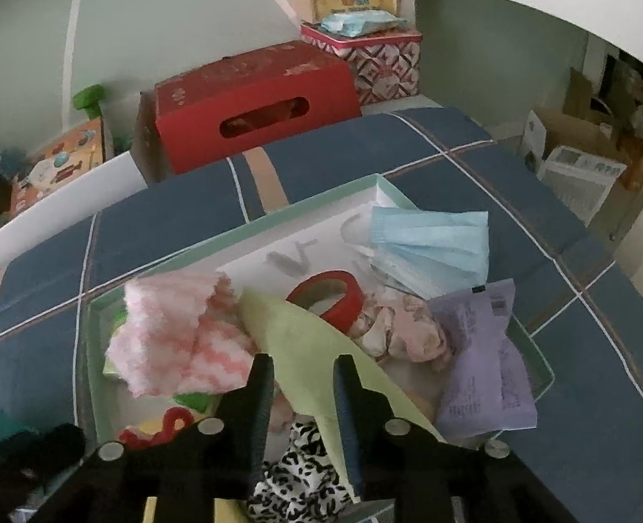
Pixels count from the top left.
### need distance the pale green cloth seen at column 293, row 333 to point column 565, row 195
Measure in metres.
Estimated: 0.63 m.

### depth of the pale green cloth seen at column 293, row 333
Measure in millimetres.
The camera is 197 mm from the pale green cloth seen at column 293, row 333.

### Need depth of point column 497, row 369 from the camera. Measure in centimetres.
The camera is 16 cm from point column 497, row 369.

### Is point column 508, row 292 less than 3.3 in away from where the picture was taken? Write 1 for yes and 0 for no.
0

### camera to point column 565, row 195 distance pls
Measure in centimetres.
It's about 53 cm away.

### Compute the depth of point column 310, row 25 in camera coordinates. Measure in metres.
The camera is 0.57 m from point column 310, row 25.

